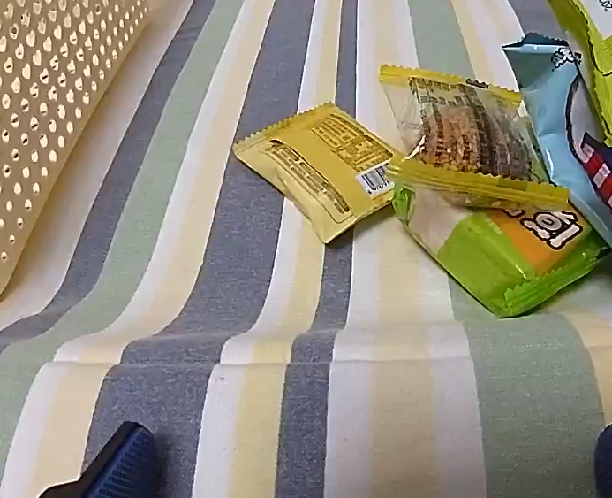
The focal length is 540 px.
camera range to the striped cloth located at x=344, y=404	12 cm.
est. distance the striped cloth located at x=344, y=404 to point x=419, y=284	8 cm.
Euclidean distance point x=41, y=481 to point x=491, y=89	19 cm.
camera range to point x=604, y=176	14 cm.
